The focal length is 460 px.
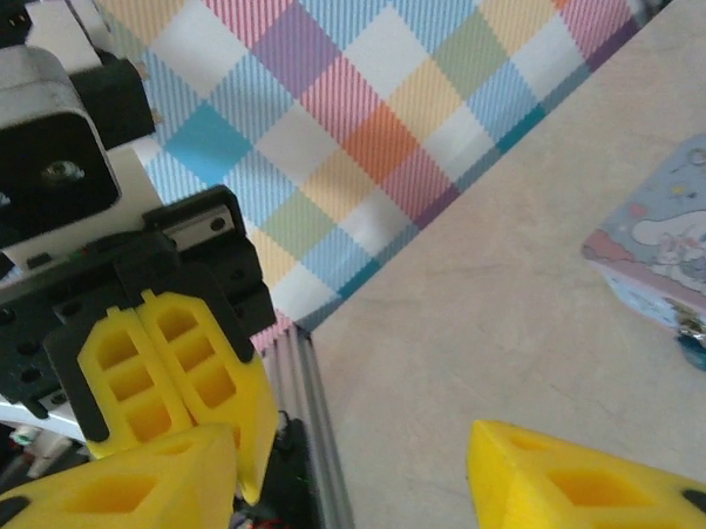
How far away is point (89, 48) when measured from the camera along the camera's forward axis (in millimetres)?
115

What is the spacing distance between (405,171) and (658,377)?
1.511 feet

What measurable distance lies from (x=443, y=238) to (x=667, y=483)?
0.58m

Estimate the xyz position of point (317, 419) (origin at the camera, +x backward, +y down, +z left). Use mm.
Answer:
(-577, 195, 45)

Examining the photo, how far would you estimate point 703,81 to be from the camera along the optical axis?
1.601 feet

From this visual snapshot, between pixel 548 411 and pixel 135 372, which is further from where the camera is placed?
pixel 548 411

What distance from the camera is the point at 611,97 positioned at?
1.886 ft

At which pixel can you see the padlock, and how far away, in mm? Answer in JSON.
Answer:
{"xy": [699, 341], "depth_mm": 301}

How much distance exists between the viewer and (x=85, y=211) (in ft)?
0.42

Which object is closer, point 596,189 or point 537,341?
point 537,341

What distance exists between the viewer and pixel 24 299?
0.13 metres

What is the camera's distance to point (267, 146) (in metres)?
0.65

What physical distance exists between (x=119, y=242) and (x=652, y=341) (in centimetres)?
37.5

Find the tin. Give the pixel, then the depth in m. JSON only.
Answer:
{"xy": [666, 252], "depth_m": 0.309}

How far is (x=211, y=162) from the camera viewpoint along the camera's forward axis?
25.40 inches

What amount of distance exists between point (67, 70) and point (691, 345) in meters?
0.37

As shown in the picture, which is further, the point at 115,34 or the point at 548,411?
the point at 115,34

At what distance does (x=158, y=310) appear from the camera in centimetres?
13.8

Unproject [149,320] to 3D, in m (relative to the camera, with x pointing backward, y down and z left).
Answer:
(-0.136, 0.017, 0.061)
